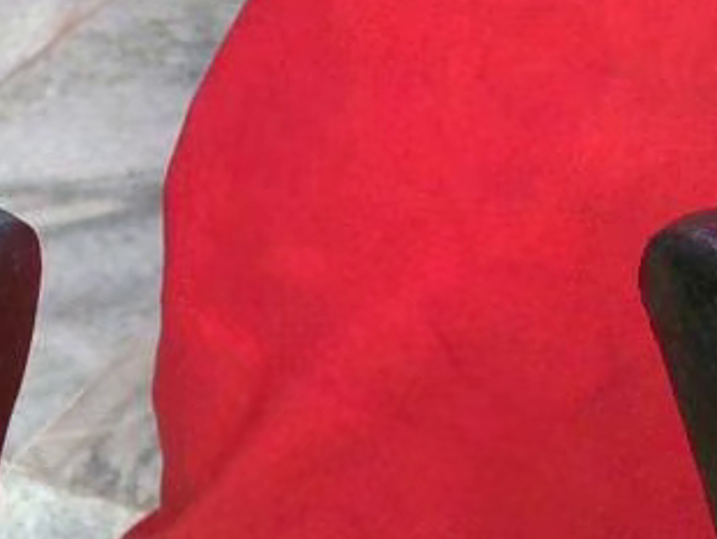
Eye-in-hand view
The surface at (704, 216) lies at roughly 9.9 cm from the camera.
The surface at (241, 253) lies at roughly 33.5 cm from the camera.
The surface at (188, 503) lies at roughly 38.0 cm from the camera.
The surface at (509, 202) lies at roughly 27.2 cm from the camera.
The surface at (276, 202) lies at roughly 32.2 cm from the camera.
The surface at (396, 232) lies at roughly 29.4 cm from the camera.
